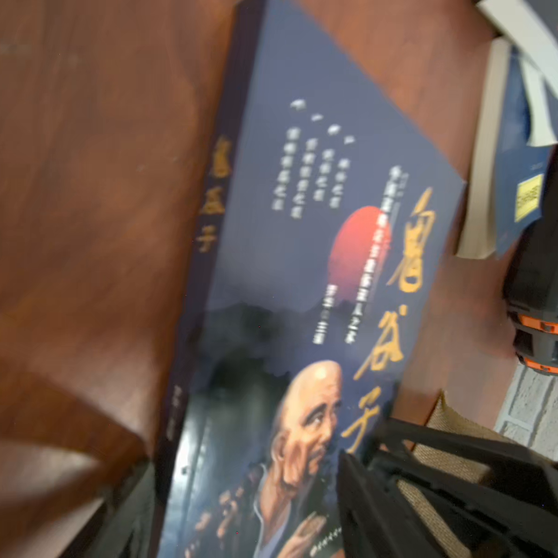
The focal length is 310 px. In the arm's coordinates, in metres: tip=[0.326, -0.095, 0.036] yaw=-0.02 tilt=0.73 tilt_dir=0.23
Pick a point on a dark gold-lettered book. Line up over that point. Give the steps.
Dark gold-lettered book: at (330, 198)
Where the gripper would land: (226, 439)
Offset right in the picture ≈ 0.042 m
Offset up in the picture ≈ 0.071 m
Picture right, in the arm's axes = (cos(yaw), sin(yaw)) = (cos(-0.02), sin(-0.02)) = (1.000, -0.020)
Picture up, in the arm's axes = (-sin(yaw), cos(yaw)) = (0.020, 1.000)
Move = offset right × picture right + offset up × picture up = 0.042 × (1.000, -0.020) + 0.071 × (0.020, 1.000) = (0.043, 0.070) m
New position = tip + move = (0.326, -0.095) + (0.043, 0.070) = (0.369, -0.025) m
Length of the move = √(0.043² + 0.070²) = 0.082 m
Lined up already (within 0.02 m)? 0.082 ≥ 0.02, so no
